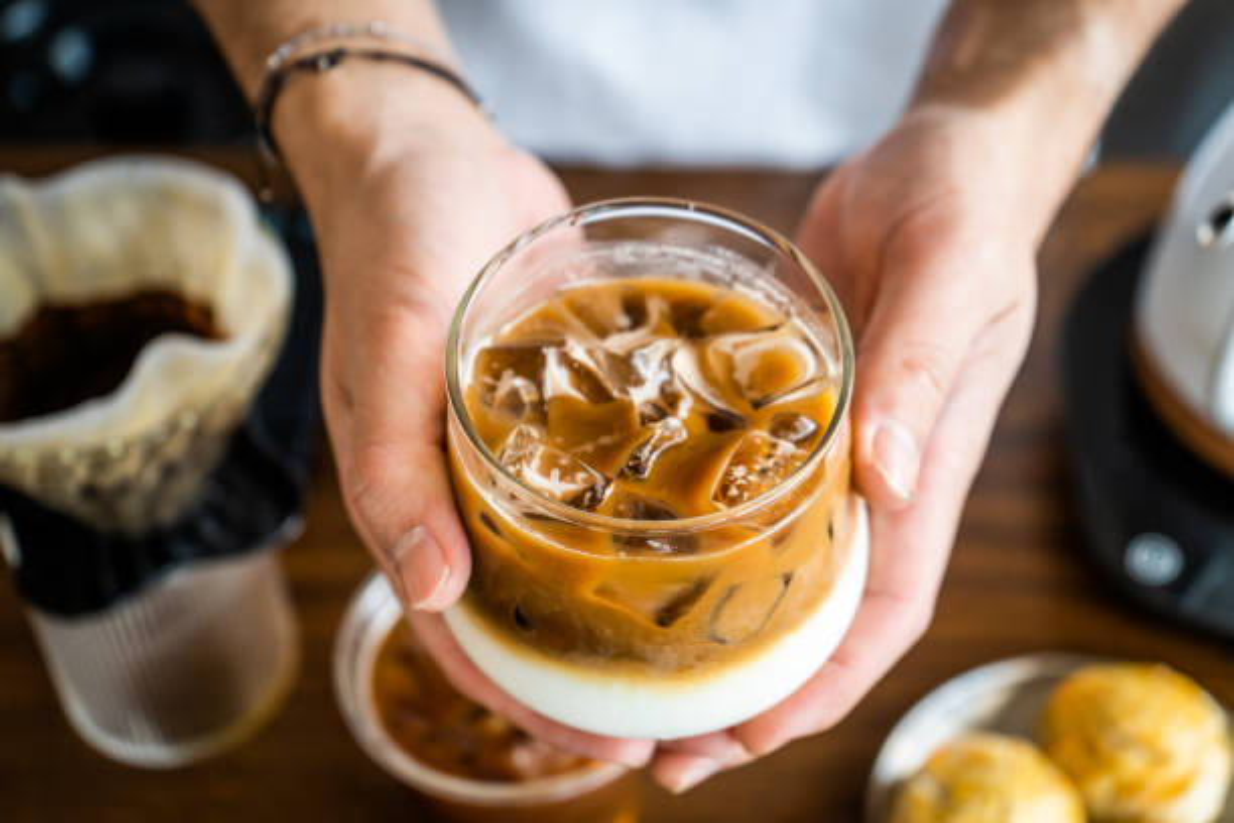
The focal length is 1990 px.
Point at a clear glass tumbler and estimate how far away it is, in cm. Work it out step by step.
Location: (708, 563)
Edges: (648, 200), (660, 737)
Apparent size = √((660 − 648)² + (737 − 200)²) = 537 px
True size ≈ 10.9 cm
Depth = focal length × true size ÷ apparent size = 1990 × 10.9 ÷ 537 = 40.4 cm
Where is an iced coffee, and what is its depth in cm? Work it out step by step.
Location: (654, 483)
Edges: (650, 733), (674, 216)
Apparent size = √((674 − 650)² + (733 − 216)²) = 518 px
True size ≈ 10.5 cm
Depth = focal length × true size ÷ apparent size = 1990 × 10.5 ÷ 518 = 40.3 cm
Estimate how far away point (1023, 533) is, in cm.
60.8
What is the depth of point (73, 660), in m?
0.56
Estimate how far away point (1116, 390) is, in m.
0.61
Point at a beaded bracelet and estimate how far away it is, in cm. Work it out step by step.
Location: (331, 61)
Edges: (255, 103), (420, 43)
Apparent size = √((420 − 255)² + (103 − 43)²) = 176 px
True size ≈ 4.8 cm
Depth = focal length × true size ÷ apparent size = 1990 × 4.8 ÷ 176 = 54.3 cm
